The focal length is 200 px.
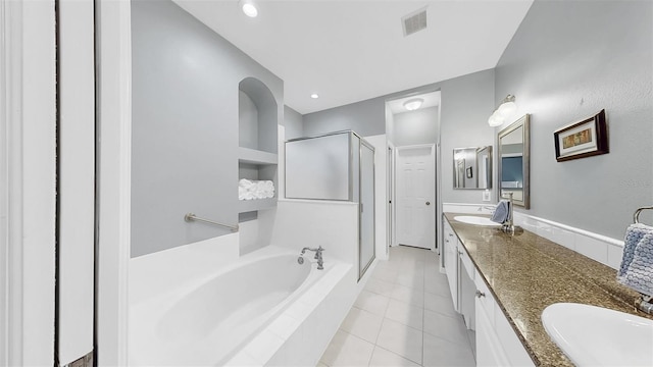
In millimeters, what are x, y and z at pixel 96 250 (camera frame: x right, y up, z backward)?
(-401, -116, -345)

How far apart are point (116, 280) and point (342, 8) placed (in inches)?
78.4

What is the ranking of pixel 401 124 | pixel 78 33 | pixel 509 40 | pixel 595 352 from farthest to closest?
pixel 401 124 > pixel 509 40 > pixel 595 352 > pixel 78 33

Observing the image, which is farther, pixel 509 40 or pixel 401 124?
pixel 401 124

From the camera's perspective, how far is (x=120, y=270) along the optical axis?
0.37 meters

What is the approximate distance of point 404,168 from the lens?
146 inches

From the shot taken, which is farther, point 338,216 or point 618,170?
point 338,216

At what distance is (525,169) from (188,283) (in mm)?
2832

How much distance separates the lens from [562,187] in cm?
122

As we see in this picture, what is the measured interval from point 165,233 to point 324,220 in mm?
1357

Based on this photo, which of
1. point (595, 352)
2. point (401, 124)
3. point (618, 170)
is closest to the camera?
point (595, 352)

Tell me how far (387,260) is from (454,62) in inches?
107

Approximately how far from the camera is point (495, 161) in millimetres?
2221

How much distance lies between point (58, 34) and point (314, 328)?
61.6 inches

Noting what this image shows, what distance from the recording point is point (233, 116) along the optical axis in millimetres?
1863

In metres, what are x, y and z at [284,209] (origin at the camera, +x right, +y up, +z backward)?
(-0.51, -0.31, -2.39)

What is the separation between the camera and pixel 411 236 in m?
3.66

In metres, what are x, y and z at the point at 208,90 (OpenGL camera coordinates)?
(-0.99, 0.79, -1.67)

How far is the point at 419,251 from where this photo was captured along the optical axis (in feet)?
11.3

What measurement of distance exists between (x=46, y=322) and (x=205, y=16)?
209 centimetres

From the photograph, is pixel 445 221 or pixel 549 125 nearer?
pixel 549 125

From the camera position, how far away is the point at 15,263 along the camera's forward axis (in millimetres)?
264

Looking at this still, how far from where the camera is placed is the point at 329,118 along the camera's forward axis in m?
3.46
